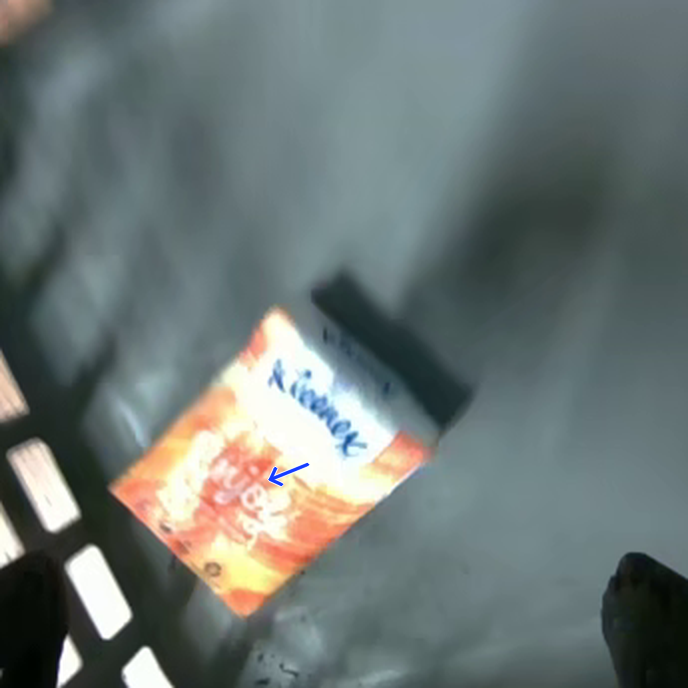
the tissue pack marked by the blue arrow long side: 3.0 inches
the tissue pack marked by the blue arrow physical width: 2.0 inches
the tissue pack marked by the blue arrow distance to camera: 6.5 inches
